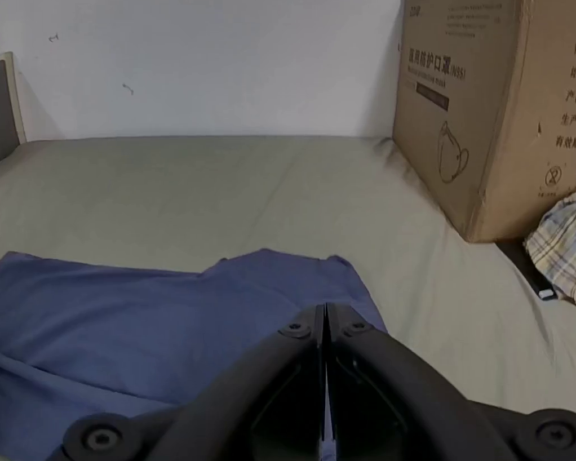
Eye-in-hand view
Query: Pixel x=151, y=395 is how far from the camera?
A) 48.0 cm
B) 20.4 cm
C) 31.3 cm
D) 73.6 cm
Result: C) 31.3 cm
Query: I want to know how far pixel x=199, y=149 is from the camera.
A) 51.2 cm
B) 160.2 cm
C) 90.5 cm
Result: C) 90.5 cm
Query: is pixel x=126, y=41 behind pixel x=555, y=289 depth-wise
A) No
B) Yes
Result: B) Yes
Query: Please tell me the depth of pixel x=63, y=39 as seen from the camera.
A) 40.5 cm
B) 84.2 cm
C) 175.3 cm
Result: B) 84.2 cm
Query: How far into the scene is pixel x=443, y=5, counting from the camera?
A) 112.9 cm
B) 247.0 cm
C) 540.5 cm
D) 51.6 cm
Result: D) 51.6 cm
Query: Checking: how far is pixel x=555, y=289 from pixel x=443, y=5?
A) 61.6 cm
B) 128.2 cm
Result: A) 61.6 cm
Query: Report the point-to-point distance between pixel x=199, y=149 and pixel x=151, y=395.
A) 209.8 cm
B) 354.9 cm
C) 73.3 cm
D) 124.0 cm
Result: C) 73.3 cm
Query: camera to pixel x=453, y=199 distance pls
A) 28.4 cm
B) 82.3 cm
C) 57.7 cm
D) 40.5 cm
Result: C) 57.7 cm
